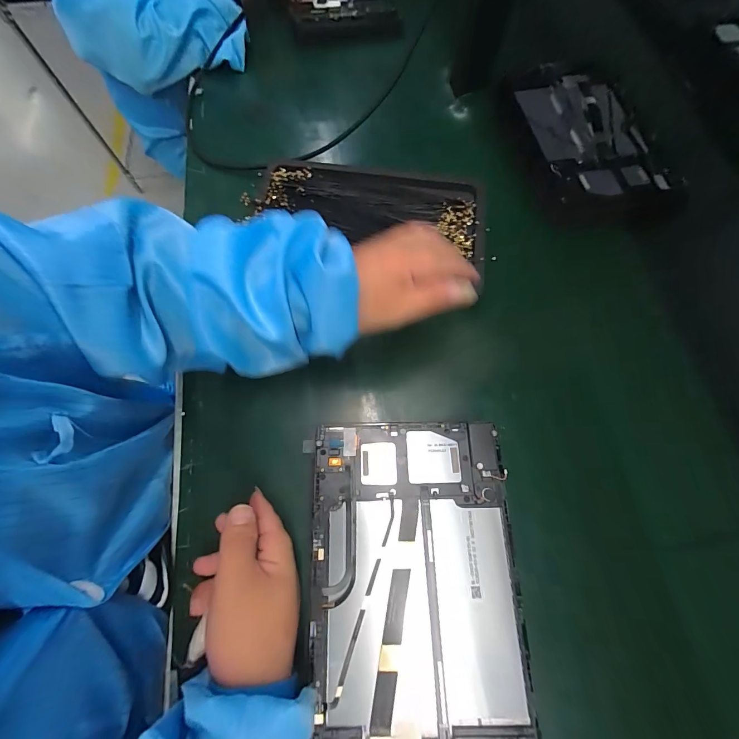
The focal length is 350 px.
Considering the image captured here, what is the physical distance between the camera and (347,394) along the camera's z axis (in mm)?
363

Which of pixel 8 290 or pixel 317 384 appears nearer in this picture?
pixel 8 290

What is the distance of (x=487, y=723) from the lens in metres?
0.229

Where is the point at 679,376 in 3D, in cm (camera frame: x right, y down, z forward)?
(33.2, 0.7, 37.8)

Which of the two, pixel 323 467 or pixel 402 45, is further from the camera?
pixel 402 45

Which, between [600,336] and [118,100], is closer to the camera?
[600,336]

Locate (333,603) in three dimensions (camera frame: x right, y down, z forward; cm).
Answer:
(-2.6, 16.7, 25.2)

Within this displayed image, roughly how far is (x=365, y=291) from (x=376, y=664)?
253mm

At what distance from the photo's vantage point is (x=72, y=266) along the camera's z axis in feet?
0.661

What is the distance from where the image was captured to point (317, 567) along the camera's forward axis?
262mm

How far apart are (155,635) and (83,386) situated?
0.185m

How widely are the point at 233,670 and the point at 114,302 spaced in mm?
231

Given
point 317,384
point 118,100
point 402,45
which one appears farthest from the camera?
point 118,100

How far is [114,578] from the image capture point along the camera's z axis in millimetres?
223

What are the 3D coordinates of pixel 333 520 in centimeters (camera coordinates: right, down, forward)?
(-2.8, 11.6, 27.2)

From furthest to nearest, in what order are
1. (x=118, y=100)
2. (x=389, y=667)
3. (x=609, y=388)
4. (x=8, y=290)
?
(x=118, y=100) > (x=609, y=388) > (x=389, y=667) > (x=8, y=290)

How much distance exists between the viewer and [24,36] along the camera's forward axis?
936 mm

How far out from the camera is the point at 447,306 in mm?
264

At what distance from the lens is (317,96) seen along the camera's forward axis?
500 millimetres

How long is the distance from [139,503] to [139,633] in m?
0.082

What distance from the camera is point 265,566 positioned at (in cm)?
24.0

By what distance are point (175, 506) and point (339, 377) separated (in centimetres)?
18.4

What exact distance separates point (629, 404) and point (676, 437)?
0.051m
